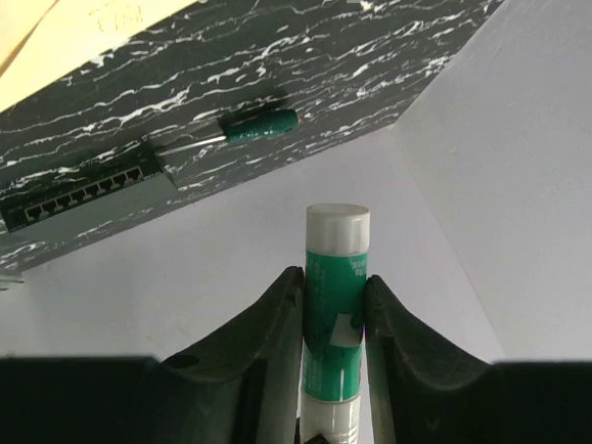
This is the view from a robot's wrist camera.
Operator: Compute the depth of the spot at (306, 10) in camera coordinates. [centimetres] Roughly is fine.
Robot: 34
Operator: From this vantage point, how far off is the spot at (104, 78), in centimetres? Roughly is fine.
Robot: 32
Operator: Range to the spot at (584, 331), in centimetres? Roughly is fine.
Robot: 63
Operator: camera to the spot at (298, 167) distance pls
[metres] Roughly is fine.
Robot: 0.86
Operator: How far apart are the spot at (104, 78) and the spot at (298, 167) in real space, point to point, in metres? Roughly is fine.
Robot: 0.55
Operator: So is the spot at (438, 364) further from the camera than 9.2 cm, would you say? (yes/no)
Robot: no
